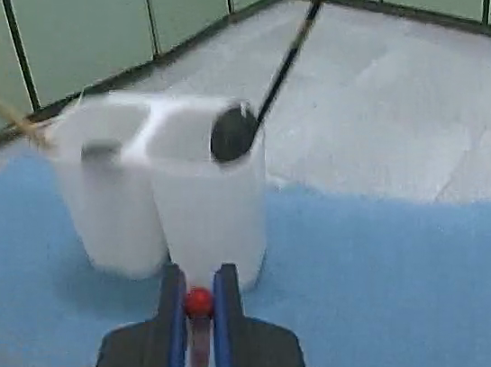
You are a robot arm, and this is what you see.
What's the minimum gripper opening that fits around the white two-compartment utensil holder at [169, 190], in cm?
14.2 centimetres
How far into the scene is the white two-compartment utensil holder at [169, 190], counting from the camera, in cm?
34.7 centimetres
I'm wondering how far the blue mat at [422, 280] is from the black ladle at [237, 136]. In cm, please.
17.6 centimetres
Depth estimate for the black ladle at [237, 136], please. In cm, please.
36.5 centimetres
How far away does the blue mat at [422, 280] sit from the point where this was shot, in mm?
378 millimetres
